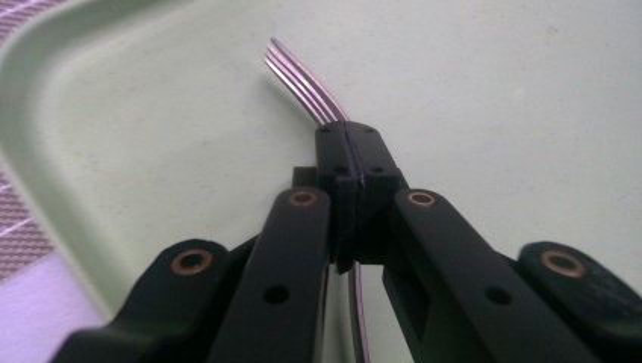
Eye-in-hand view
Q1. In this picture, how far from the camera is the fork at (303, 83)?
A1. I'd estimate 0.12 m.

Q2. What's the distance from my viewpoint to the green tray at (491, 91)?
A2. Its depth is about 0.14 m.

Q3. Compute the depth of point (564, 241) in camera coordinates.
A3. It's about 0.14 m away.

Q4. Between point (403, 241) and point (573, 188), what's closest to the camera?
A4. Point (403, 241) is the nearer one.

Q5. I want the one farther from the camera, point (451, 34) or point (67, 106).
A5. Point (451, 34) lies farther out.

